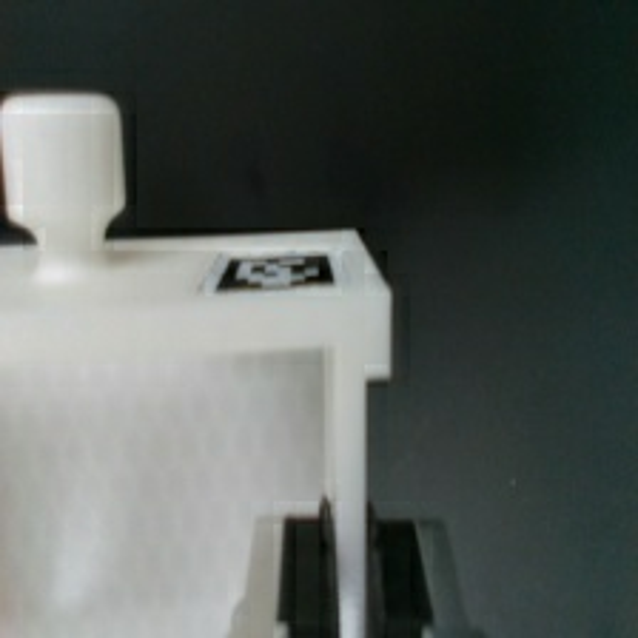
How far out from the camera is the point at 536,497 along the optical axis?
0.124 meters

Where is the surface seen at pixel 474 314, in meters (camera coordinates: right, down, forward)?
(0.039, 0.000, 0.117)

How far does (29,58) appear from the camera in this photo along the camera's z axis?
0.334ft

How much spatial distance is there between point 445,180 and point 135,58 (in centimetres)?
7.5

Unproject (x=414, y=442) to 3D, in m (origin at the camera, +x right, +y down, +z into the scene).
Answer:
(0.024, 0.019, 0.120)

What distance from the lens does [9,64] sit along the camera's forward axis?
102mm

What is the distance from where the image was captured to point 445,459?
0.397 ft

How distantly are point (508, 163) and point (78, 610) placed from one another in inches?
5.15

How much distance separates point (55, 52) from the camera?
0.102 meters

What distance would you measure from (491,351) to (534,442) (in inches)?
0.77

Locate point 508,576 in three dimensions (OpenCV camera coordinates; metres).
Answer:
(0.052, 0.041, 0.126)

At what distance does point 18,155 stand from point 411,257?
8.5cm

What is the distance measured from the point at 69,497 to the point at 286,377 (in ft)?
0.193

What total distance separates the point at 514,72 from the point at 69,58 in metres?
0.104

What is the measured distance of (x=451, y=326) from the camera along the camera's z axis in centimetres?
11.7

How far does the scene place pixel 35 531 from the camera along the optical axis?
0.387ft

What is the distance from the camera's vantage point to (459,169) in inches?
4.40

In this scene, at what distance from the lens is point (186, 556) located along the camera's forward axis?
0.122 metres
